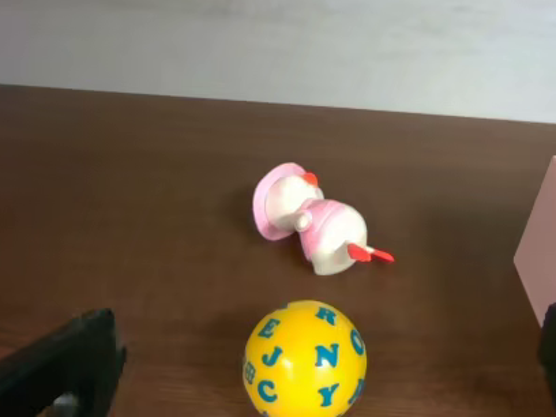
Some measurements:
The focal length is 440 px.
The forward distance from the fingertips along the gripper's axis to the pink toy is 23 cm.
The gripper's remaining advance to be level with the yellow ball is 9 cm.
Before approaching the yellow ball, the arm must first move 1 cm left and 11 cm down.
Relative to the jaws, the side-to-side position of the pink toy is 3 cm left.
